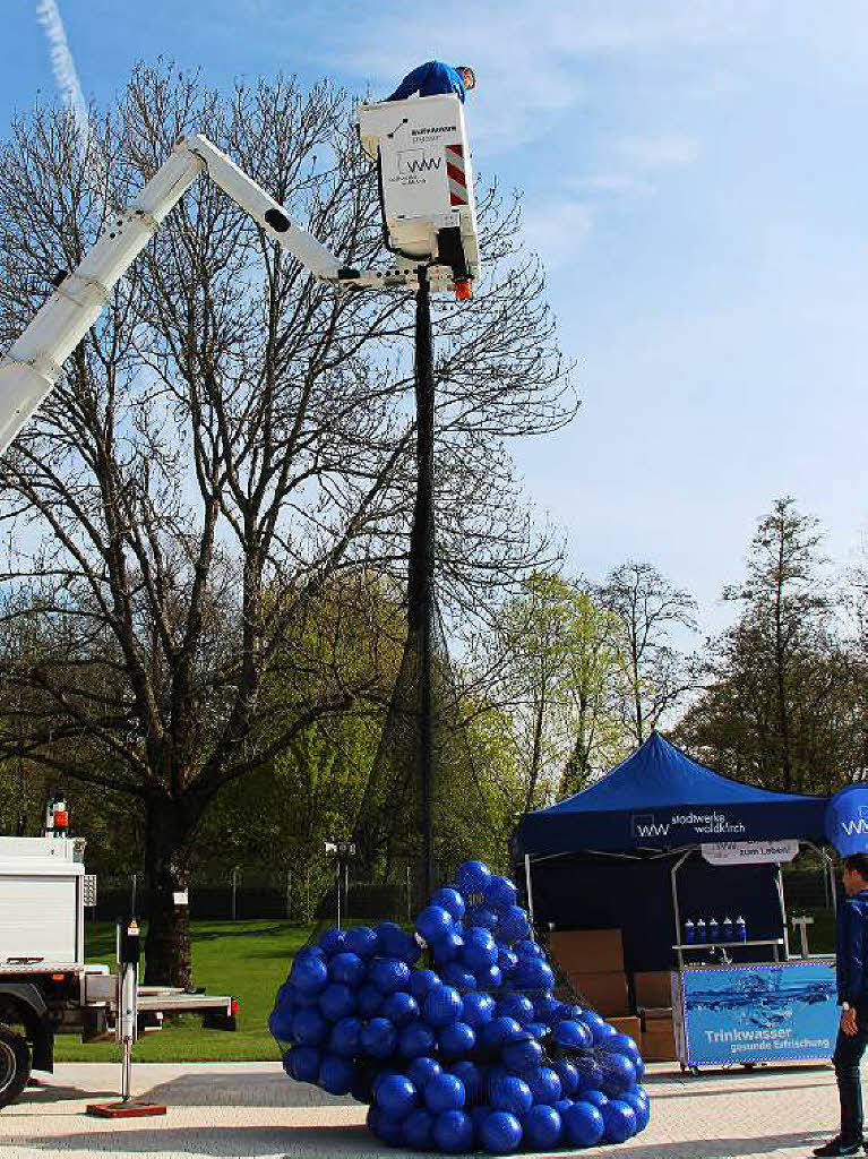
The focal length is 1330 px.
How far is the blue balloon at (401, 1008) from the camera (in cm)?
964.8
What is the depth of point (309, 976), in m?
10.000
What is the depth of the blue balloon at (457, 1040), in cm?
950.8
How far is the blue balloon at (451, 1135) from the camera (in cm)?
903.1
